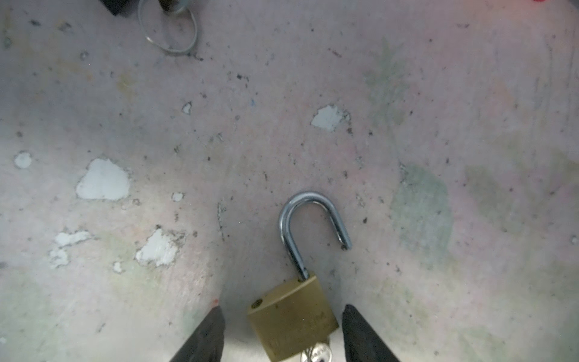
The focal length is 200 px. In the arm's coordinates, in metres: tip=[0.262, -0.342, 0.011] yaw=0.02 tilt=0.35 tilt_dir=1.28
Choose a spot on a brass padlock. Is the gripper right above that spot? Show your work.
Brass padlock: pixel (293, 326)
Where the gripper would land: (279, 315)
Gap right in the image ≈ 0.005 m
Gap up in the image ≈ -0.001 m
Image right, in the arm's axes = (cos(yaw), sin(yaw)) = (cos(0.02), sin(0.02)) = (1.000, 0.020)
Image up, in the arm's axes = (-sin(yaw), cos(yaw)) = (-0.020, 1.000)
Move = gap right * image right + gap up * image up = 0.005 * (1.000, 0.020) + (-0.001) * (-0.020, 1.000) = (0.005, -0.001) m
New position = tip + move = (0.262, -0.342) + (0.005, -0.001) = (0.267, -0.343) m
Length of the move = sqrt(0.005^2 + (-0.001)^2) = 0.005 m
Lined up (within 0.02 m)? 0.005 < 0.02, so yes
